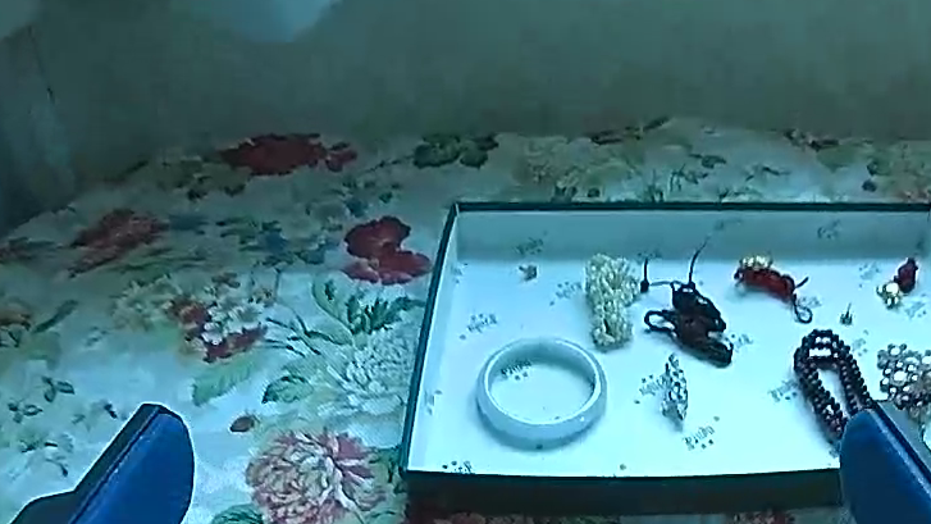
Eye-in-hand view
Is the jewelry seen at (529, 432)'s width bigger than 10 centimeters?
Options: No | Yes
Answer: No
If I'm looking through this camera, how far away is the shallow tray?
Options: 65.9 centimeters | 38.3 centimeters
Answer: 38.3 centimeters
